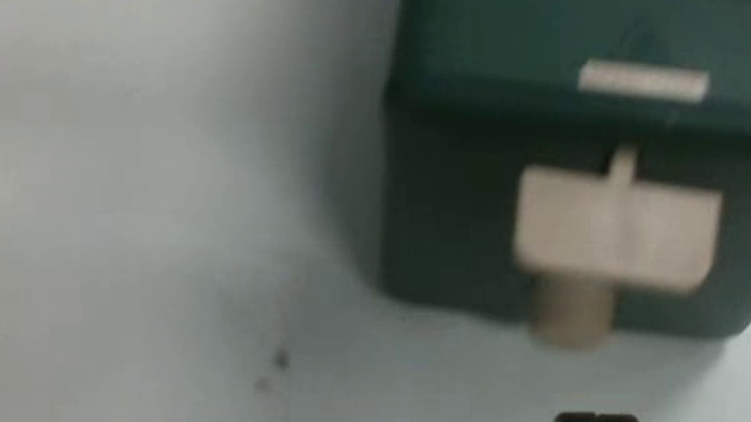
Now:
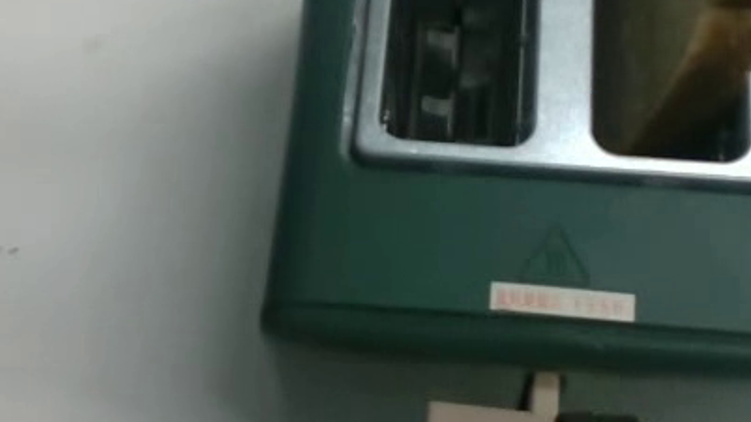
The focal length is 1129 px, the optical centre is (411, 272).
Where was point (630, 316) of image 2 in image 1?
[701, 95]
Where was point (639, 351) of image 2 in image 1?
[706, 128]
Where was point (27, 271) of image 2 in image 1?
[139, 107]
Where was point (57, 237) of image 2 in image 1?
[166, 79]
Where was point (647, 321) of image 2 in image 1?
[715, 100]
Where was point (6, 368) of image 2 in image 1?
[121, 190]
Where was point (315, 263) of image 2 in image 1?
[434, 42]
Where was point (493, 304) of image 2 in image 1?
[584, 84]
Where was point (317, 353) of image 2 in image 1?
[431, 121]
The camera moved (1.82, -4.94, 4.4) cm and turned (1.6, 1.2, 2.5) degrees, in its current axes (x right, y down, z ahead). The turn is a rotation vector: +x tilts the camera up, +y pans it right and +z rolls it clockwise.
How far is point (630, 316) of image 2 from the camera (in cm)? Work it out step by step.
Same point in image 1: (701, 95)
Lens distortion: small
With the camera's turn undone = (701, 95) rotated by (-1.6, -1.2, -2.5) degrees = (668, 116)
Disparity in y = 116 - 316 = -200 px
Pixels from centre = 116 - 272 = -156 px
Depth = (focal length × move down - pixels from centre × move ahead) / disparity = (1129 × (-4.94) - (-156) × 4.4) / (-200) = (-5577.26 - (-686.4)) / (-200) = -4890.86 / (-200) = 24.5 cm
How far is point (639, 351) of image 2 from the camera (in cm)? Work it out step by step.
Same point in image 1: (706, 128)
Lens distortion: small
With the camera's turn undone = (706, 128) rotated by (-1.6, -1.2, -2.5) degrees = (674, 148)
Disparity in y = 148 - 351 = -203 px
Pixels from centre = 148 - 272 = -124 px
Depth = (focal length × move down - pixels from centre × move ahead) / disparity = (1129 × (-4.94) - (-124) × 4.4) / (-203) = (-5577.26 - (-545.6)) / (-203) = -5031.66 / (-203) = 24.8 cm
